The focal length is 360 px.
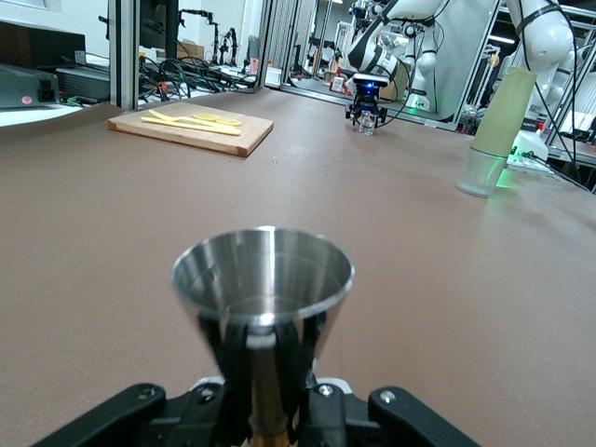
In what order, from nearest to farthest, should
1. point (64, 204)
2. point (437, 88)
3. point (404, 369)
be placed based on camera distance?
1. point (404, 369)
2. point (64, 204)
3. point (437, 88)

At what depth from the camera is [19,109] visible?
61.9cm

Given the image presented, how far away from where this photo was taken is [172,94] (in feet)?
3.417

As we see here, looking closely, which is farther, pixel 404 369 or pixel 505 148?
pixel 505 148

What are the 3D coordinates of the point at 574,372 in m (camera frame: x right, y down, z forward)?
(0.206, 0.109, 0.271)

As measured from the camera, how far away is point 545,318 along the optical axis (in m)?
0.334

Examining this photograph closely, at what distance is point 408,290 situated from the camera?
0.331 meters

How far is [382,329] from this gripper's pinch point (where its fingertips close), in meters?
0.129

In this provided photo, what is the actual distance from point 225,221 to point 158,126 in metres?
0.338

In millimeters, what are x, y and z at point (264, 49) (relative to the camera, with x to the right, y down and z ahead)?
(-179, -852, 1724)

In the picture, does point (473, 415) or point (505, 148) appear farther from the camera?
point (505, 148)

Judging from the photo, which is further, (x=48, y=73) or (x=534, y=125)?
(x=534, y=125)

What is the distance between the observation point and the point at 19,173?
0.385 meters

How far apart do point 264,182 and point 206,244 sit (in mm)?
402

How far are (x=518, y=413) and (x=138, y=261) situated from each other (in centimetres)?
28.6

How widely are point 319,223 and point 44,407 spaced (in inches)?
12.29

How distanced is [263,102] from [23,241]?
3.766ft

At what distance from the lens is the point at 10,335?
19.9 centimetres

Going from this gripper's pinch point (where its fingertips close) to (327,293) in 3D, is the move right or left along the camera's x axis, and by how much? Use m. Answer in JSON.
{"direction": "right", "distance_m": 0.019}

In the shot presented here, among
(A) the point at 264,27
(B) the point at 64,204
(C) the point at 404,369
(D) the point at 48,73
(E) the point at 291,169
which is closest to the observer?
(C) the point at 404,369

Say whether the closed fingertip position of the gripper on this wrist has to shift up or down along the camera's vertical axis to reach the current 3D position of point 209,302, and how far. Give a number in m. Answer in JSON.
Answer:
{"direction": "up", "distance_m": 0.038}

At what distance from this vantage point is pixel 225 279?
0.406ft

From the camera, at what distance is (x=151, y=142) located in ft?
1.928

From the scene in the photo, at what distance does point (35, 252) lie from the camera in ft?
0.881

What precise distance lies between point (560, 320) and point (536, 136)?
3.228 ft

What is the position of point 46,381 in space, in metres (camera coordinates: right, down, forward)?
(-0.127, 0.077, 0.178)

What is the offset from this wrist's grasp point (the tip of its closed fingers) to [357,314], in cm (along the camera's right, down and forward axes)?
(5.4, 0.6, 11.7)
